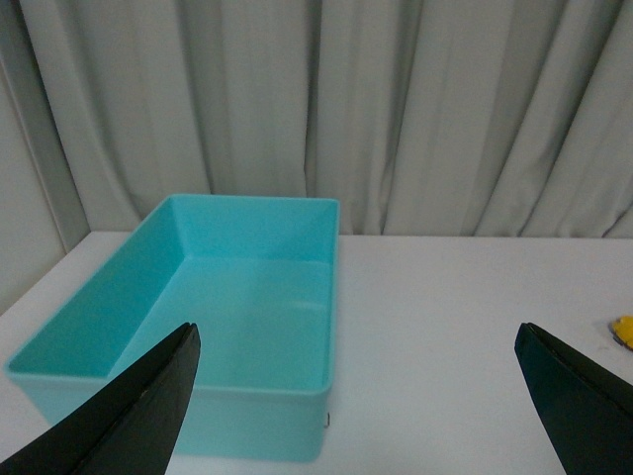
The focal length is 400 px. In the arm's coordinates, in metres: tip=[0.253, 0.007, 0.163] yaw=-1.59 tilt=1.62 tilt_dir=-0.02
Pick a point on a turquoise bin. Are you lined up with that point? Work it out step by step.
Turquoise bin: pixel (259, 327)
Going straight down, the gripper lands: below the picture
Error right in the picture ≈ -0.068 m
Error up in the picture ≈ 0.288 m
Picture right, in the arm's axes = (cos(yaw), sin(yaw)) = (cos(-1.59), sin(-1.59)) = (-0.019, -1.000)
Picture up, in the arm's axes = (-sin(yaw), cos(yaw)) = (1.000, -0.019)
Move = error right · picture right + error up · picture up = -0.068 · (-0.019, -1.000) + 0.288 · (1.000, -0.019) = (0.289, 0.063) m
Target = tip + move = (0.253, 0.007) + (0.289, 0.063) = (0.542, 0.070) m
Distance to move = √(0.289² + 0.063²) = 0.296 m
Lined up (within 0.02 m)? 0.296 ≥ 0.02, so no
